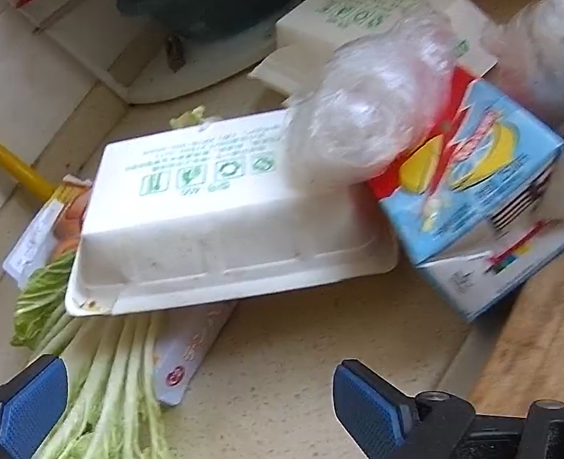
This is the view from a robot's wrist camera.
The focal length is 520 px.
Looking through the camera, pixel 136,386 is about 24.0 cm away.
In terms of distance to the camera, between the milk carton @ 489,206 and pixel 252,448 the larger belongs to pixel 252,448.
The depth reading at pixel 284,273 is 22.4 cm.
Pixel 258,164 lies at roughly 23.2 cm from the camera.
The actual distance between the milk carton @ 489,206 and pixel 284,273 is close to 9.6 cm.
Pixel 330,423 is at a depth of 20.9 cm.
